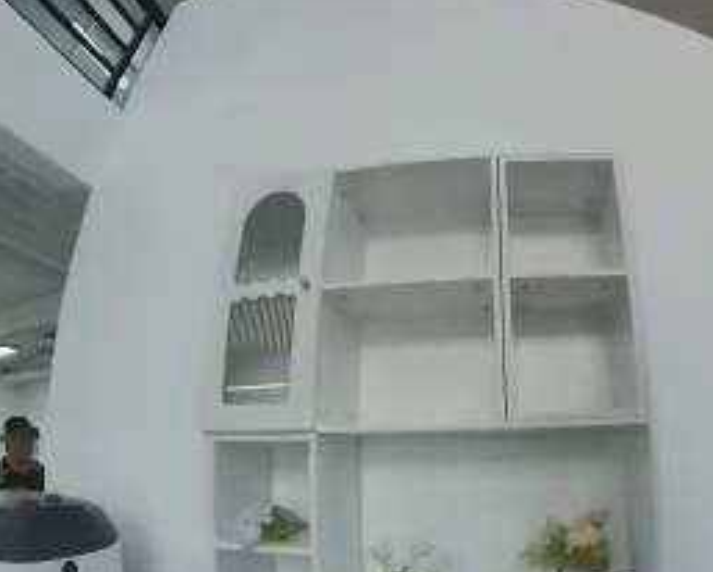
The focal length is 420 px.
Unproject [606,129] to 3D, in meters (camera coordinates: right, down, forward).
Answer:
(0.728, -0.534, 1.158)

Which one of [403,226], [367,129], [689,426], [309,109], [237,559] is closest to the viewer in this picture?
[689,426]

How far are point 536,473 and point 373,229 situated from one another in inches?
32.95

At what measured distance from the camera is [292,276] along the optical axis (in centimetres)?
104.1

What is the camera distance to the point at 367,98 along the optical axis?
5.021 feet

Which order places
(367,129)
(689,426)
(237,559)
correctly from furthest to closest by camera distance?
(367,129) → (237,559) → (689,426)

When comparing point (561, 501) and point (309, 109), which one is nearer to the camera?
point (561, 501)

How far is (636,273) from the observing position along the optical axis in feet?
2.457

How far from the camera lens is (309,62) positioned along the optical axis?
68.65 inches

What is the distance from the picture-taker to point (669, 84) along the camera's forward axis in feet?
3.781

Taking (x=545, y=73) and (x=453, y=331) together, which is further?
(x=545, y=73)

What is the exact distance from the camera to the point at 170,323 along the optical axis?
58.02 inches

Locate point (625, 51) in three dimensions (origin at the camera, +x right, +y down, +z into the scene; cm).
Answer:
(87.1, -91.3, 126.8)

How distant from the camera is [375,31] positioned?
1697mm

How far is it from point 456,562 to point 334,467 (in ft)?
1.270

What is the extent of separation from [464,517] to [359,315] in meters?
0.595

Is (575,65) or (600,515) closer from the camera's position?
(600,515)

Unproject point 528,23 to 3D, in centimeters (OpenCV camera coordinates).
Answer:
(56.5, -103.9, 146.2)

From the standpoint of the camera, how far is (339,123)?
1.522 metres

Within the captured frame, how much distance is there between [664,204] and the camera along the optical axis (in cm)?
99.6

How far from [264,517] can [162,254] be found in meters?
1.062

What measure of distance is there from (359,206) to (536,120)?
0.619m

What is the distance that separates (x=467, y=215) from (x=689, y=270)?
0.651 meters
